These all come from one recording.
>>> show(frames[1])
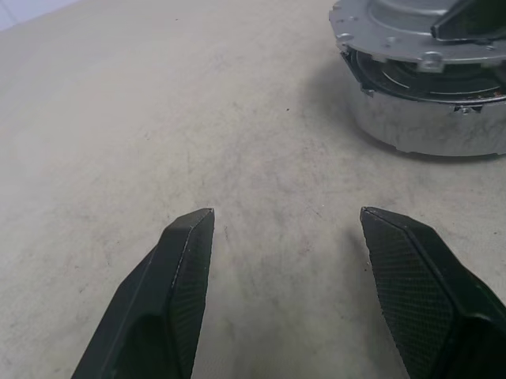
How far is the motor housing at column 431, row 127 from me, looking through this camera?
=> 0.107 metres
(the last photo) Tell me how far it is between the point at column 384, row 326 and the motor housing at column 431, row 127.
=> 0.069 metres
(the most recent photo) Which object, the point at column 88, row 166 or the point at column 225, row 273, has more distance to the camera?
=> The point at column 88, row 166
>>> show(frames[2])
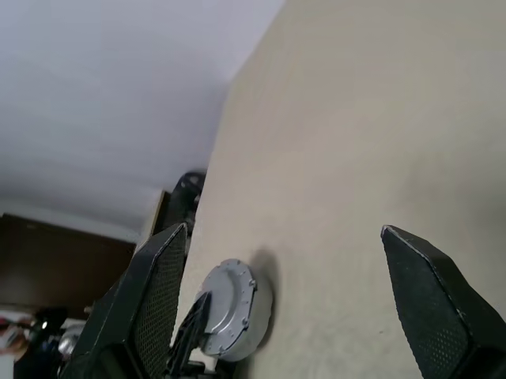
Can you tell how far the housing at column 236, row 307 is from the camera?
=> 0.278 metres
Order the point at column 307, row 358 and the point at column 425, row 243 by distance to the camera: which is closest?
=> The point at column 425, row 243
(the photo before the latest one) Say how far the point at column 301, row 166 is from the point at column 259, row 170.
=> 0.018 metres
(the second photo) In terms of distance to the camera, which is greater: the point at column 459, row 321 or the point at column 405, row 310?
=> The point at column 405, row 310
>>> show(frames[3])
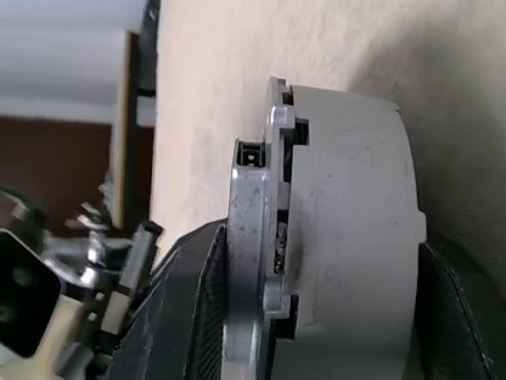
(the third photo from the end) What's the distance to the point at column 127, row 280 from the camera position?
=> 0.067 metres
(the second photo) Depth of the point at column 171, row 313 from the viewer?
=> 0.082 metres
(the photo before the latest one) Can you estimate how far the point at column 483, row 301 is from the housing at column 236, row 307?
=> 0.234 metres
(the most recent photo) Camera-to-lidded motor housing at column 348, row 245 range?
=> 0.079 metres
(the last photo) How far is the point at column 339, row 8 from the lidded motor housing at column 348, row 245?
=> 0.103 metres
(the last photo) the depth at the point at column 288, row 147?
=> 0.088 metres
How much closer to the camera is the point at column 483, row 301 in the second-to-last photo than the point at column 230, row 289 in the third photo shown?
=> 0.021 metres
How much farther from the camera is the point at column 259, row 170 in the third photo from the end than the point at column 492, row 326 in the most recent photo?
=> 0.070 metres
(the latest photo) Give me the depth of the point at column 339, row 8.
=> 0.155 metres
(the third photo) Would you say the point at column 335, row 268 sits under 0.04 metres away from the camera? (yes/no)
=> No
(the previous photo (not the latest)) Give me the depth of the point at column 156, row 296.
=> 0.073 metres
